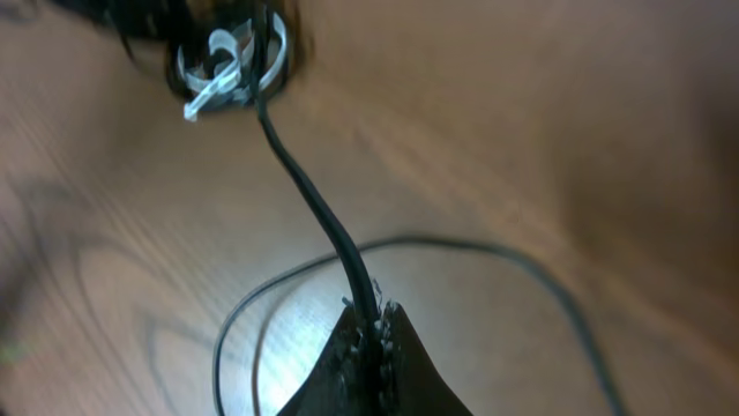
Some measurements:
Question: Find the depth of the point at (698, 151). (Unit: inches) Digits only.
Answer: 9.2

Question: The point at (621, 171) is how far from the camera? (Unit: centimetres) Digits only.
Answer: 24.2

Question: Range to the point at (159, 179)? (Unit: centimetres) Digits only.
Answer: 33.4

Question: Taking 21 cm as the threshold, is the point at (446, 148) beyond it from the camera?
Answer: Yes

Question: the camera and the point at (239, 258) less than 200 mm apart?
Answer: No

